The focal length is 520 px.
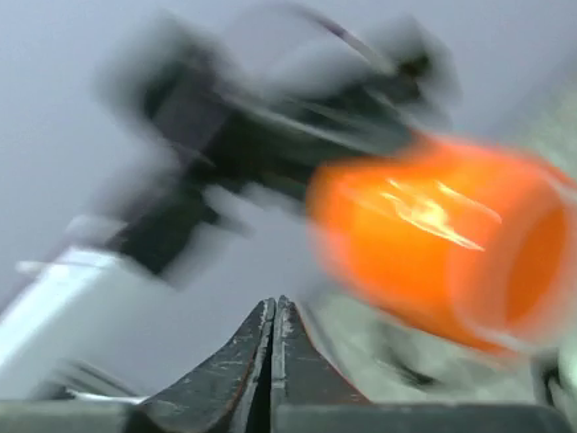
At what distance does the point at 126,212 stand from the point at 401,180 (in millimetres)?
218

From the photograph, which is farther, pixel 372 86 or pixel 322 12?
pixel 322 12

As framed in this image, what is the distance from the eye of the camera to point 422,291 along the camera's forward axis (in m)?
0.212

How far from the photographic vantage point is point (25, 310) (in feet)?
1.267

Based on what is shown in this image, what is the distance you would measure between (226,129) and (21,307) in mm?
212

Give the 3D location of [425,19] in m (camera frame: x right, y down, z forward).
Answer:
(0.181, -0.259, 0.698)

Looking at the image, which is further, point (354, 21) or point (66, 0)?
point (354, 21)

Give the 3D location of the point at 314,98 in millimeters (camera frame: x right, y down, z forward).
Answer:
(15, -69, 310)

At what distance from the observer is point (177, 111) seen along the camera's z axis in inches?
13.20

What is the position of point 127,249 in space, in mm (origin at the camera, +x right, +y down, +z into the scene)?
(-112, 23, 362)

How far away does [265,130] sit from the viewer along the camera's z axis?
0.333 meters

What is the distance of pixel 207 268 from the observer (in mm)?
763

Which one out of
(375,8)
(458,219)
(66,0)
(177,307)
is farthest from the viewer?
(177,307)

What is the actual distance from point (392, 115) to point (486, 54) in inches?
20.86

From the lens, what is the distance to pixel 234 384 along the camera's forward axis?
0.276ft

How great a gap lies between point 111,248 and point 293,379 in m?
0.308

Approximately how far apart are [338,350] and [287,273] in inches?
5.52

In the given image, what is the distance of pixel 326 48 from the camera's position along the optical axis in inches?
26.79

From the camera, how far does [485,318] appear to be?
0.656ft

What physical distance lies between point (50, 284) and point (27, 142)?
31.9cm

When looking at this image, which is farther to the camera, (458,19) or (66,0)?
(458,19)

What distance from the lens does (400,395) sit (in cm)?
63.3

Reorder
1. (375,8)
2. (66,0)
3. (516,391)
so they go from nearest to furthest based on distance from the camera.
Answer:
(516,391), (66,0), (375,8)
